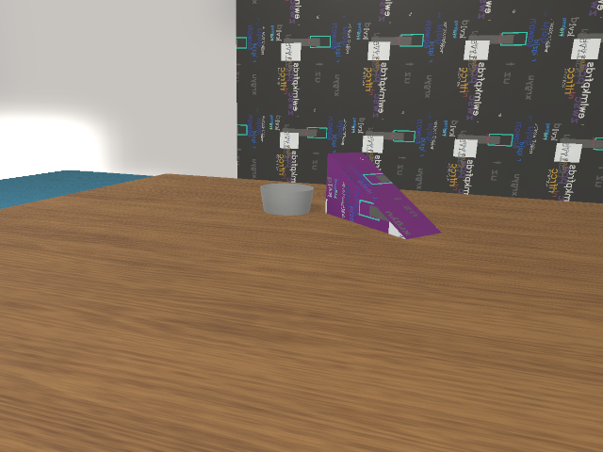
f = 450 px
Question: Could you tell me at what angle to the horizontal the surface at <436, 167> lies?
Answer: Around 90°

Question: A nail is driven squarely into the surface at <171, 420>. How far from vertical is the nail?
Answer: Around 0°

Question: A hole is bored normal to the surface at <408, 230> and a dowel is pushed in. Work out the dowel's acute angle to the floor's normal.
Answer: Around 28°

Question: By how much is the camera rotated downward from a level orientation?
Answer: Around 14°

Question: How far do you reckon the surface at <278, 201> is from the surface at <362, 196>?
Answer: Around 9 centimeters

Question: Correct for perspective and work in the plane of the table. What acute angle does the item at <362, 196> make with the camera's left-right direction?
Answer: Around 57°

